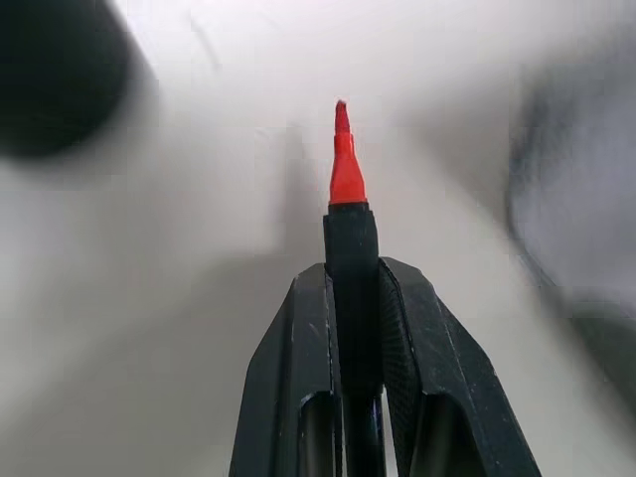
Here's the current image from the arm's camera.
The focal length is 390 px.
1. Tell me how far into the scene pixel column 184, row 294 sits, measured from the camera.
about 0.120 m
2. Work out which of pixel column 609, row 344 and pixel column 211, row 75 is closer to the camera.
pixel column 609, row 344
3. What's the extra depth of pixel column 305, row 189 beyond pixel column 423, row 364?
about 0.069 m
